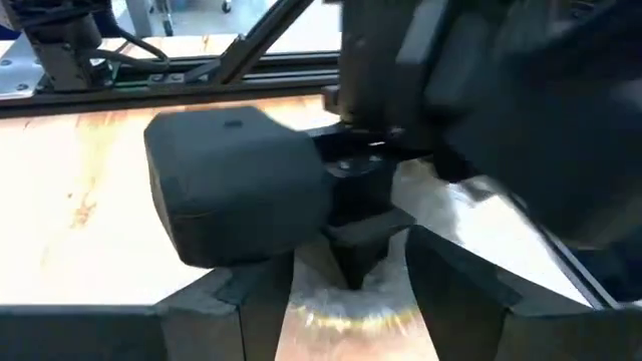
[INFO] greater camera distance (the surface at (1, 257), the surface at (470, 274)): The surface at (1, 257).
[INFO] farther item, the surface at (410, 141) vs the surface at (84, 165): The surface at (84, 165).
[INFO] the surface at (97, 290) z-depth: 21.2 centimetres.
[INFO] distance camera to the surface at (465, 78): 10.4 centimetres.
[INFO] sensor-to-surface at (299, 78) distance: 39.0 centimetres.
